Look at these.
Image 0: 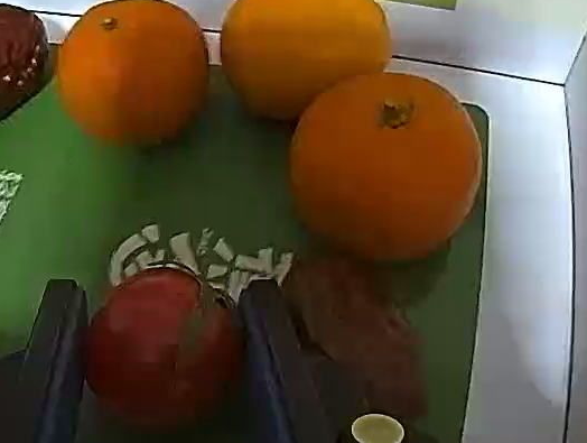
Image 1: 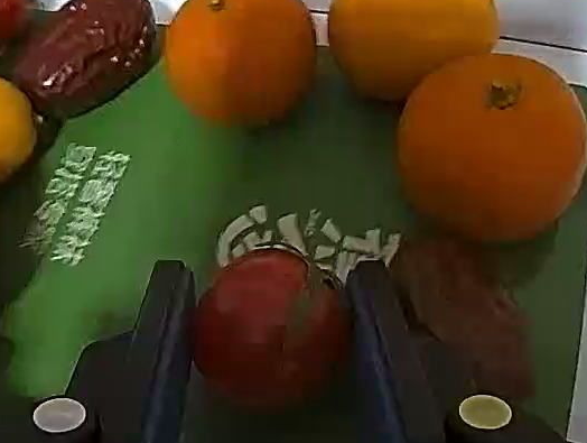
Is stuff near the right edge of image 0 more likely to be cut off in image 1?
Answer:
Yes
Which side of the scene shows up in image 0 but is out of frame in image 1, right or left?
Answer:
Right
